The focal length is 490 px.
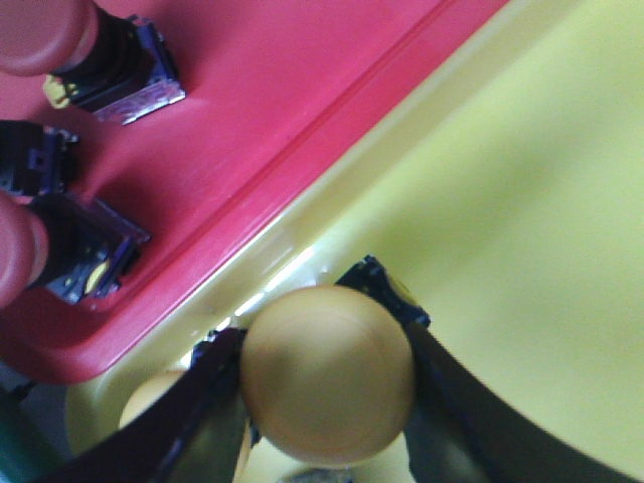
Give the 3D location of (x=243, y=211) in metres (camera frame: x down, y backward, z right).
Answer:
(-0.007, -0.188, -0.029)

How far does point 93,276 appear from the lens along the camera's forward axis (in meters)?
0.183

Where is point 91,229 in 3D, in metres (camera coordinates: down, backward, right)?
(0.000, -0.183, -0.084)

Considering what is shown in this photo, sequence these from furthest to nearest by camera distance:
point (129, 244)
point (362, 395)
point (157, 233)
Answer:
point (157, 233) → point (129, 244) → point (362, 395)

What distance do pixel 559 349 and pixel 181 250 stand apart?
16.0cm

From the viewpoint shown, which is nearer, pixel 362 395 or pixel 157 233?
pixel 362 395

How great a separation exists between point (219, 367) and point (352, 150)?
0.114 meters

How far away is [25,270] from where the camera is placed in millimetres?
148

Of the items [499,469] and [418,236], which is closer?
[499,469]

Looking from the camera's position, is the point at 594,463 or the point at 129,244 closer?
the point at 594,463

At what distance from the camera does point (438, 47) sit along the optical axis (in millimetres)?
182

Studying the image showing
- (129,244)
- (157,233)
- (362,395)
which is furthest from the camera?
(157,233)

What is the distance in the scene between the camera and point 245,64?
21.8 centimetres

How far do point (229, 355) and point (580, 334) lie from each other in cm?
16.2

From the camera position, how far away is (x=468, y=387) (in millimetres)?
85

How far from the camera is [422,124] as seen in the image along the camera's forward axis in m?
0.204

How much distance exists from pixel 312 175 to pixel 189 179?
0.065 meters

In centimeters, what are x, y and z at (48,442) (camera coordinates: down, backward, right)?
(7.3, -17.1, -9.2)

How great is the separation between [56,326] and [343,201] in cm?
13.0

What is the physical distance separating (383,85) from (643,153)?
110mm

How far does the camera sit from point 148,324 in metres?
0.190

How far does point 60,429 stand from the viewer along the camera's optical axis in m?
0.191

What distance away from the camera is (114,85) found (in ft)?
0.611
